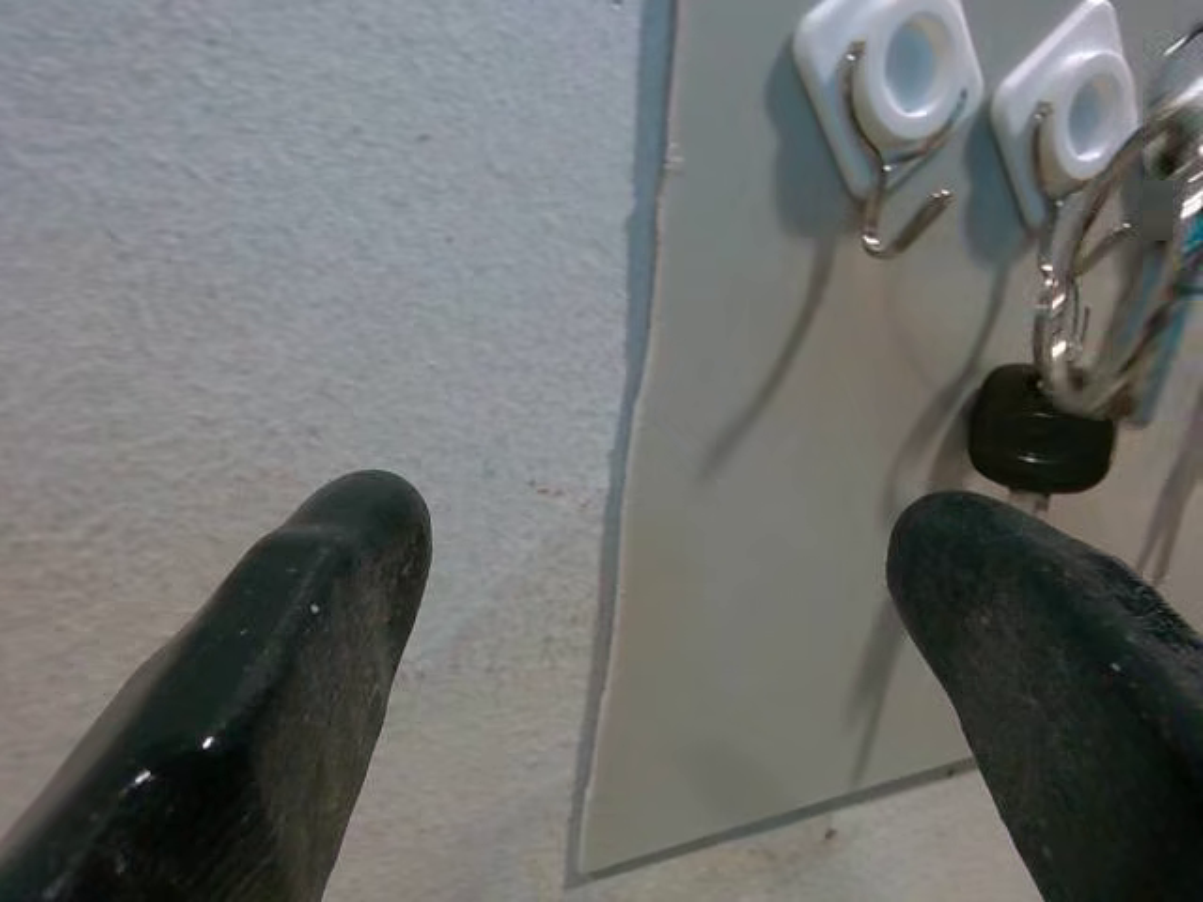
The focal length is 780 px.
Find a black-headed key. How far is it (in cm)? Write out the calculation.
Position in the image: (1042, 427)
Edges: (1004, 486), (1059, 408)
Size in the image = √((1059 − 1004)² + (486 − 408)²) = 95 px
Physical size ≈ 2.5 cm
Depth = focal length × physical size / size in the image = 780 × 2.5 / 95 = 20.5 cm
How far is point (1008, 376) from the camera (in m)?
0.210
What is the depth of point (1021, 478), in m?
0.208
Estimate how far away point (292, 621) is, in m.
0.065
